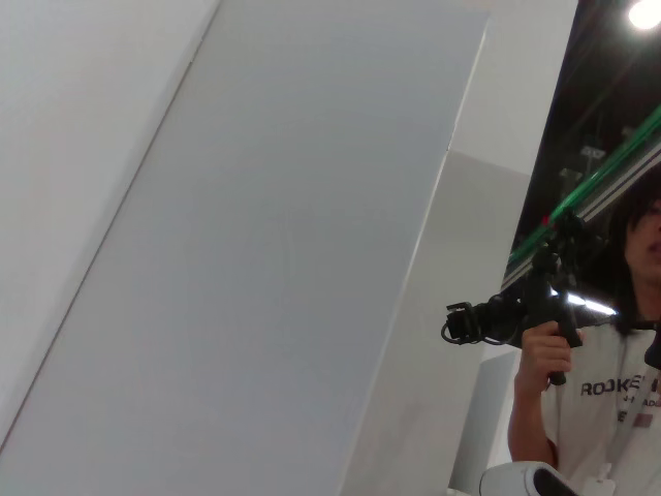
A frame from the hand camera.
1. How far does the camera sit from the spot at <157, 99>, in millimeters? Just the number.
862
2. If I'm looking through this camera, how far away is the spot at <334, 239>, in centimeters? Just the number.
83.2
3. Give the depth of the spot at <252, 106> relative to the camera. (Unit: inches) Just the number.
35.4
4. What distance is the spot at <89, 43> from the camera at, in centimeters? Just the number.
65.9
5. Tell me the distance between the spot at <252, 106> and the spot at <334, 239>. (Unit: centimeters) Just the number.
23.2
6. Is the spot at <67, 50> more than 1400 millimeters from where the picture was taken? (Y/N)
N.
